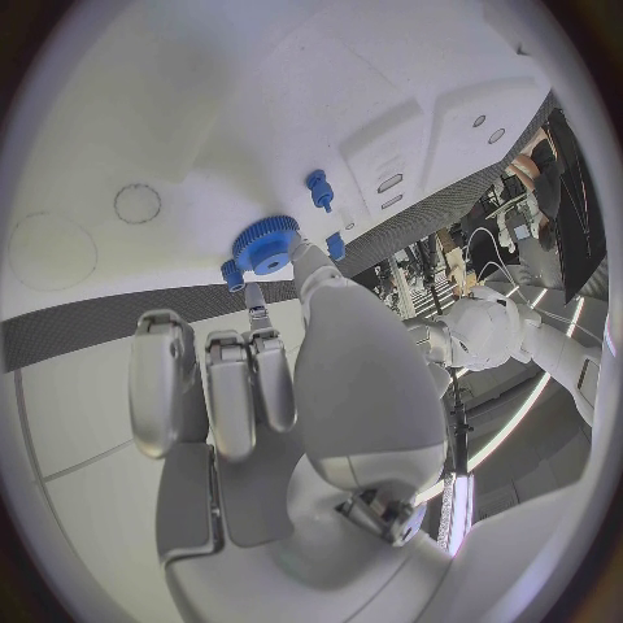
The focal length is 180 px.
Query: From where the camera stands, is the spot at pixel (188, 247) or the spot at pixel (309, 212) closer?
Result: spot at pixel (188, 247)
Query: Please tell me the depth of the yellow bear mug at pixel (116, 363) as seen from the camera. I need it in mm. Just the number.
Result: Can't see any yellow bear mug.
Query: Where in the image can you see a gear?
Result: (265, 245)
